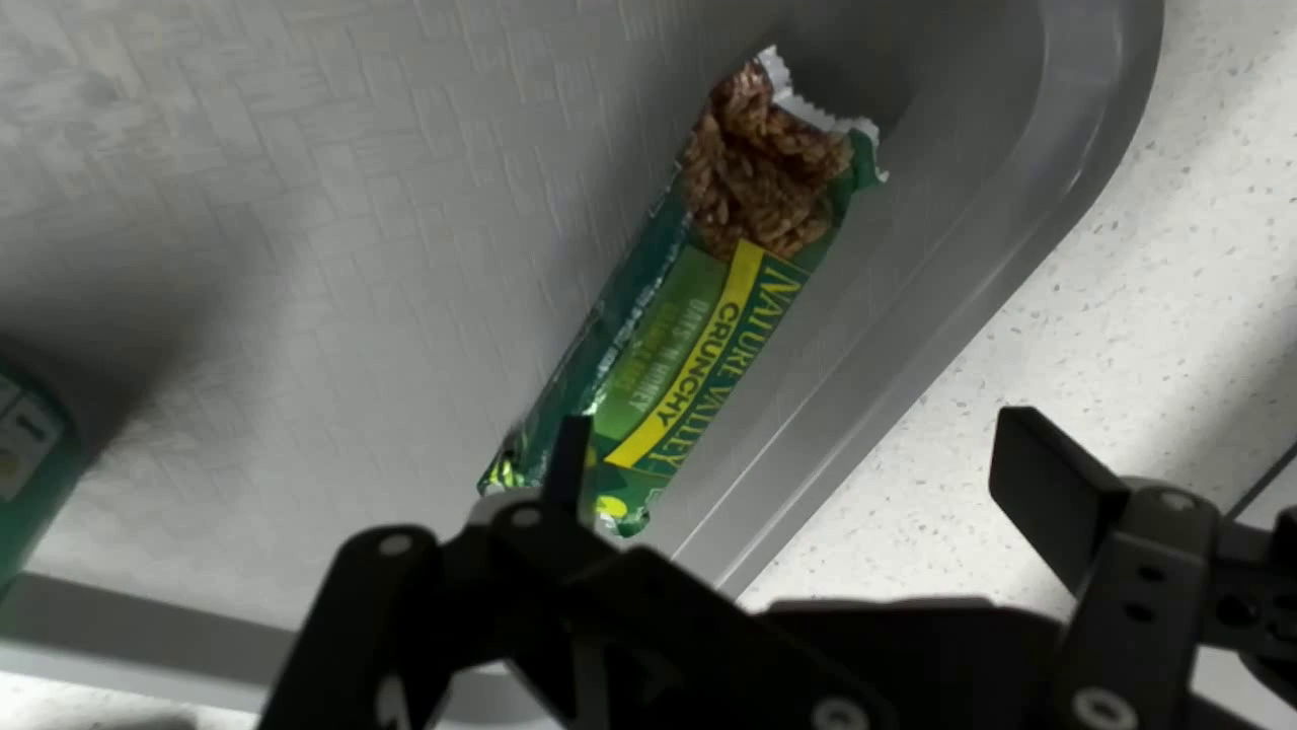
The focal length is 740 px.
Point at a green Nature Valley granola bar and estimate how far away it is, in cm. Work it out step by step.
Position in the image: (704, 285)
Endpoints: (620, 264), (755, 357)
Size in the image = √((755 - 620)² + (357 - 264)²) = 164 px
Actual size ≈ 4.1 cm
Depth = focal length × actual size / size in the image = 740 × 4.1 / 164 = 18.5 cm
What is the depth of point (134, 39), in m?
0.144
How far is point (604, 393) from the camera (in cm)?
18.1
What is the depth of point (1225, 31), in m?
0.201
